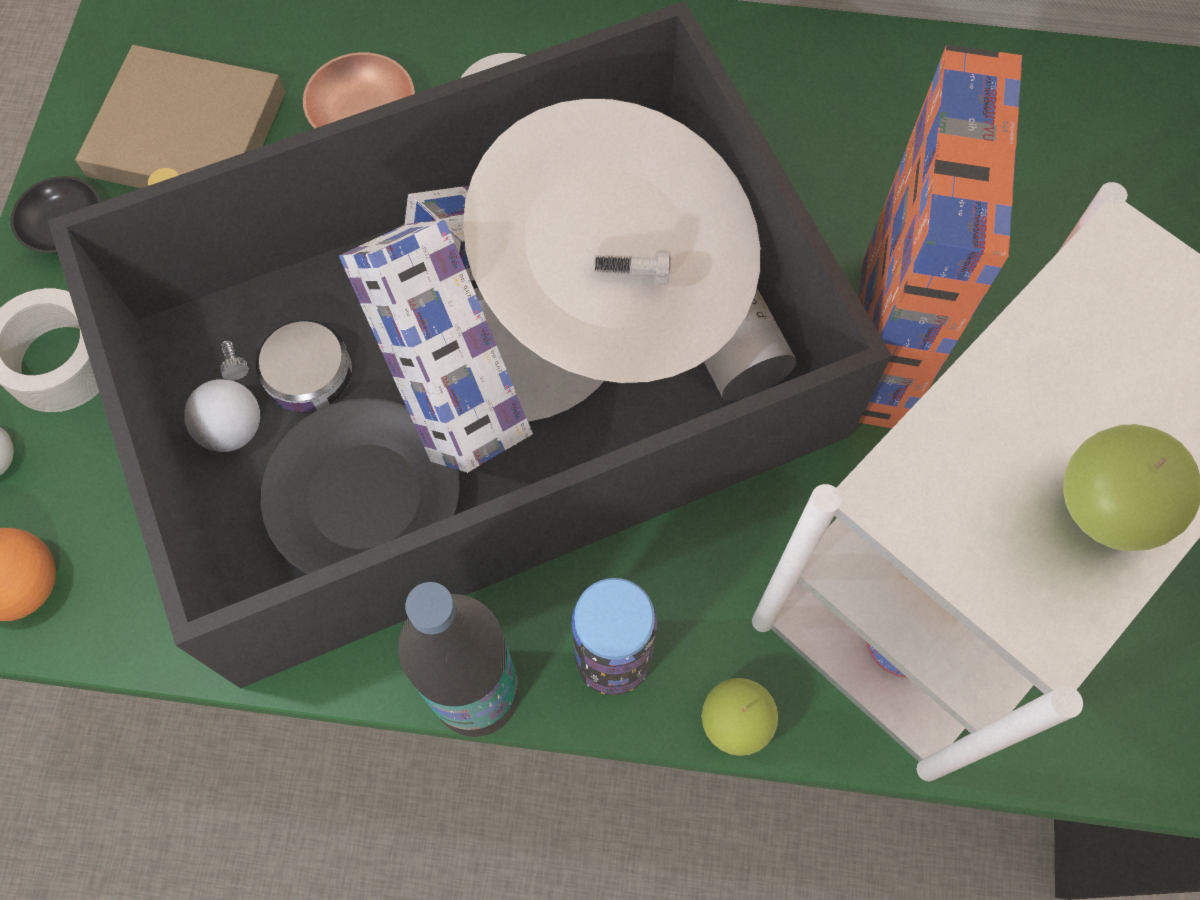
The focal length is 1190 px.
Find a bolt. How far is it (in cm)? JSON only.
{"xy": [638, 265], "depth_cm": 102.9}
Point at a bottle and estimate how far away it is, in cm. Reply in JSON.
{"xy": [458, 660], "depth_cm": 81.8}
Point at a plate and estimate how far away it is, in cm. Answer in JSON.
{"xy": [352, 483], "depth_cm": 109.8}
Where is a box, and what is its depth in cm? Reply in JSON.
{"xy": [177, 116], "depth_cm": 122.5}
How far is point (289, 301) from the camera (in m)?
1.174
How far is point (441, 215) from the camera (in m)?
1.026
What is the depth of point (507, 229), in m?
1.026
